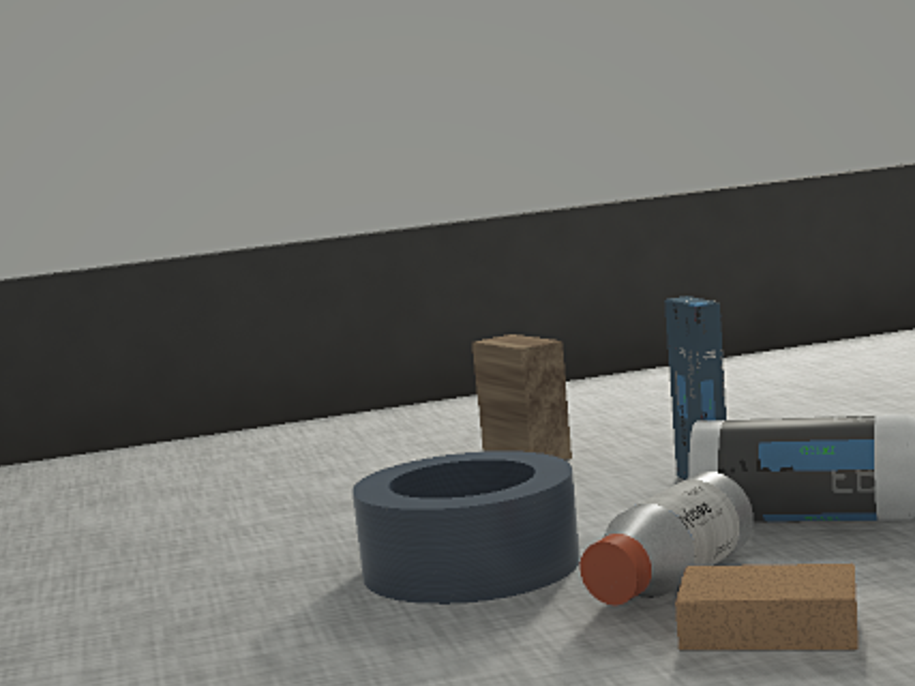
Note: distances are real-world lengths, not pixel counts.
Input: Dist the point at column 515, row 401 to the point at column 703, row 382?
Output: 15.2 centimeters
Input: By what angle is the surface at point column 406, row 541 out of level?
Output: 90°
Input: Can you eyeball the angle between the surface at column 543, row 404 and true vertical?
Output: 0°
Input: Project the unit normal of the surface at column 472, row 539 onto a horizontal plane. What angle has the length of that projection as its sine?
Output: 90°
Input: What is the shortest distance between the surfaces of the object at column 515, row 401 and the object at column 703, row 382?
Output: 9.4 centimeters
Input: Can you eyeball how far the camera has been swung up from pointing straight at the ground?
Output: 81°
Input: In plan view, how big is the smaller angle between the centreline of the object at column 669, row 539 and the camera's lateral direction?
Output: 52°
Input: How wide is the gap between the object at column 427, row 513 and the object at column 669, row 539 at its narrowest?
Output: 3.1 centimeters
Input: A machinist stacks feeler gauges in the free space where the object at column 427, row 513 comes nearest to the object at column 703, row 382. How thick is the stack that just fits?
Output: 11.6 centimeters
